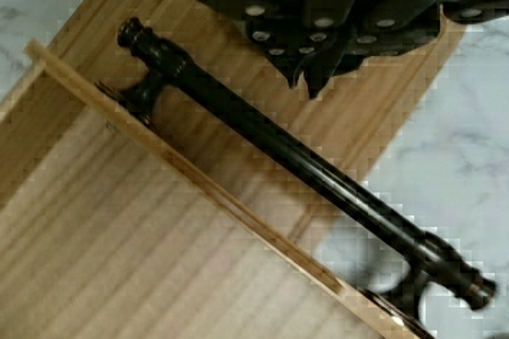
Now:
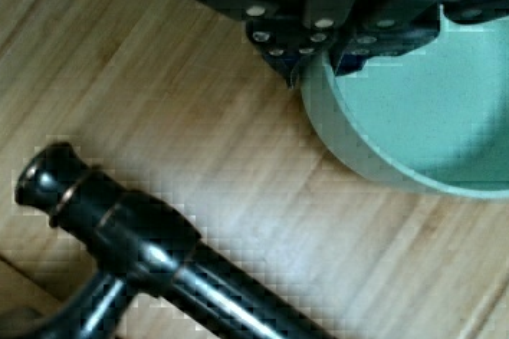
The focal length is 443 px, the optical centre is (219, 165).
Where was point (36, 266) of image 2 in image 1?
hidden
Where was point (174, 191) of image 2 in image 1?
hidden
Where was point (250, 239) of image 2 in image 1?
hidden
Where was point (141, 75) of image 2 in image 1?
[174, 12]
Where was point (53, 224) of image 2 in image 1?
[130, 52]
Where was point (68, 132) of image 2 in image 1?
hidden
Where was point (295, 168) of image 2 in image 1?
[255, 61]
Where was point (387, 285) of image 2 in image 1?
[304, 124]
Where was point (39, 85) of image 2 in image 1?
[122, 17]
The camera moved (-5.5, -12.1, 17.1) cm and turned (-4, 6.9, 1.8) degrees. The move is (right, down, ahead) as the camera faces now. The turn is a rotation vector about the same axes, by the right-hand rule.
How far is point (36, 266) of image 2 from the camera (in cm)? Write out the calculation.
In image 1: hidden, so can't triangulate
Estimated depth ≈ 20.4 cm
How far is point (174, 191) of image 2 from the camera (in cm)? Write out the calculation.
In image 1: hidden, so can't triangulate
Estimated depth ≈ 21.0 cm
